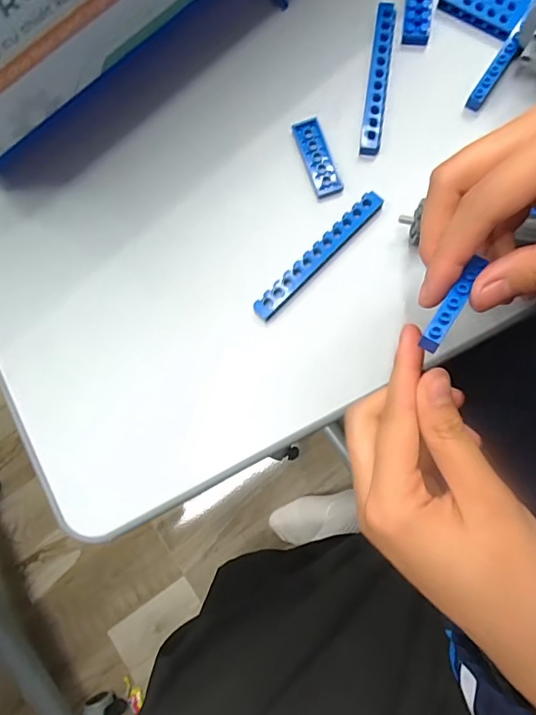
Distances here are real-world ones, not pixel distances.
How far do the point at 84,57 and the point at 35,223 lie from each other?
0.096 m

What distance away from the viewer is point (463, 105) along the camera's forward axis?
11.16 inches

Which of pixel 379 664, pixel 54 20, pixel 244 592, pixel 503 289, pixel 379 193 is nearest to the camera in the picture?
pixel 503 289

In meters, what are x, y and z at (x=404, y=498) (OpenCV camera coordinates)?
(0.055, 0.057, 0.195)

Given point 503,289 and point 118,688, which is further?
point 118,688

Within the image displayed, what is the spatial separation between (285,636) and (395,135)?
0.433 m

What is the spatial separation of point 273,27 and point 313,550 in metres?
0.548

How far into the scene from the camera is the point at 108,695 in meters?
0.792

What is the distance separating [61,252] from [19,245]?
0.080 ft

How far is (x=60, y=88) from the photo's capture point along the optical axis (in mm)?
263

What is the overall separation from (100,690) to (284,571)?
0.500m

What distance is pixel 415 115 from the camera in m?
0.287

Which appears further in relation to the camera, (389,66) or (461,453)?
(389,66)

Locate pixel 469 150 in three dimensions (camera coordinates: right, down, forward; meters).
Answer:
(0.083, -0.086, 0.198)

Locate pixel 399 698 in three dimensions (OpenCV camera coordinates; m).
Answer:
(0.111, 0.288, 0.405)

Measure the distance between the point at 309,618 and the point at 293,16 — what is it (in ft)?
1.622

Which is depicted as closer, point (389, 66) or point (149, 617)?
point (389, 66)

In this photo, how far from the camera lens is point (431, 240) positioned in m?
0.209

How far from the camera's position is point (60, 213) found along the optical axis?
0.292m

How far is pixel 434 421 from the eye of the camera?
20.7 centimetres

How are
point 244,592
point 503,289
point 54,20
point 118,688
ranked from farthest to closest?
point 118,688 > point 244,592 > point 54,20 > point 503,289

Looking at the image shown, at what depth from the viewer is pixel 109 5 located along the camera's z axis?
242 millimetres

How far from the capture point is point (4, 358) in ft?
0.914
